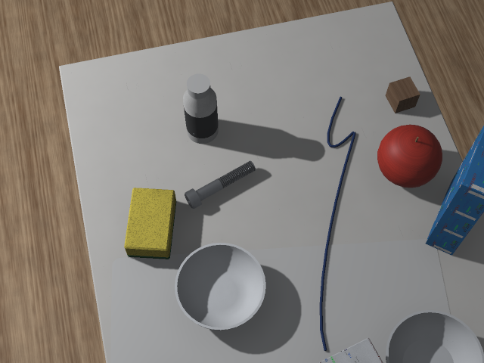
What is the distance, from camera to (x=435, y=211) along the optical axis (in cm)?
95.7

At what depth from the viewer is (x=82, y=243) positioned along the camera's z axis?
1792 millimetres

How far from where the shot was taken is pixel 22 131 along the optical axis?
1.937 m

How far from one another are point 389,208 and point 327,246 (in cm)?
10.2

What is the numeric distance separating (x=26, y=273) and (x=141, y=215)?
0.947 m

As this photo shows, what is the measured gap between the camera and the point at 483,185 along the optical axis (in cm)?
78.0

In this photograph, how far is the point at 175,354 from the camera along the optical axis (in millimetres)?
870

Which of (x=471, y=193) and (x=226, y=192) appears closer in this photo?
(x=471, y=193)

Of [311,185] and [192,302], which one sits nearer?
[192,302]

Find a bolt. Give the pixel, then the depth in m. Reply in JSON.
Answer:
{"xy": [218, 184], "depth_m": 0.952}

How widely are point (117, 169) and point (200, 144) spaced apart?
119 millimetres

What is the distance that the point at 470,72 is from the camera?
6.657 feet

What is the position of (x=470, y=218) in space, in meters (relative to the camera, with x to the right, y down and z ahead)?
(0.265, 0.043, 0.832)

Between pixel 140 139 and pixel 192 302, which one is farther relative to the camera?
pixel 140 139

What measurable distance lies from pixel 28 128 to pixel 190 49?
1.001 meters

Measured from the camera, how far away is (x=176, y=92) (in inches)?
41.01

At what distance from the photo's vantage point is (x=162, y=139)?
100.6cm

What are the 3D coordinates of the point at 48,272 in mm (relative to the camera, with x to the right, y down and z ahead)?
(-475, 223, 1756)
